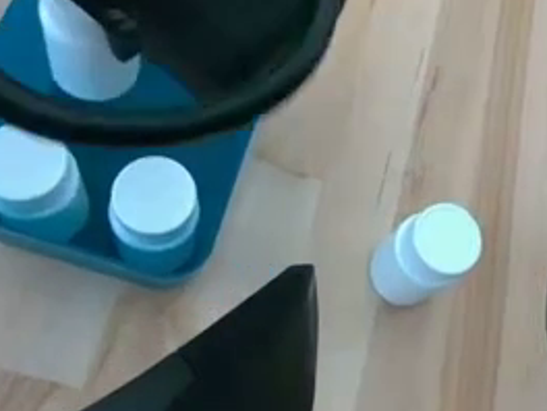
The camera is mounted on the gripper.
From where the picture was taken, the white cap located at column 154, row 192 is about 11.3 in away.
From the viewpoint of this photo, the bottle located at column 425, row 256 is 12.6 in away.
Measured across, the bottle located at column 425, row 256 comes to 1.5 in.
